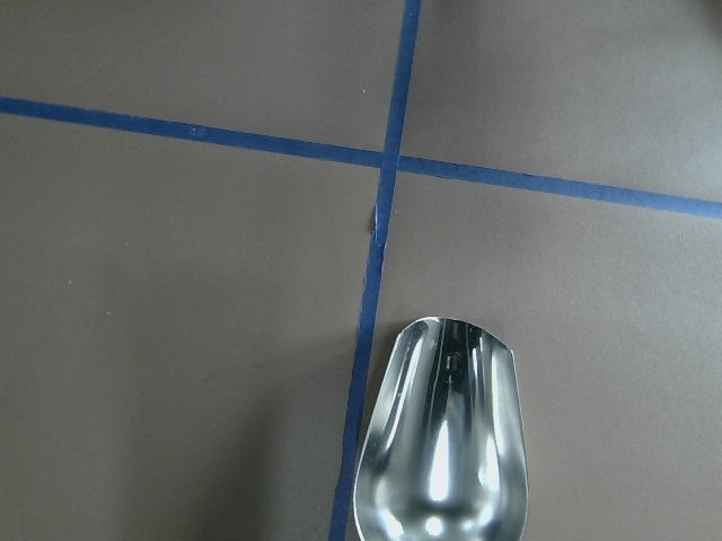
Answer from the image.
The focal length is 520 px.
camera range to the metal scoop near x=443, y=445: 31cm
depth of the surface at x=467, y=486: 31cm
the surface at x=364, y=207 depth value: 33cm
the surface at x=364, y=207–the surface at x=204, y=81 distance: 13cm
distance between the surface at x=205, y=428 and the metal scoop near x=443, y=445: 15cm
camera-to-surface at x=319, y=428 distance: 32cm
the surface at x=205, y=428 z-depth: 32cm
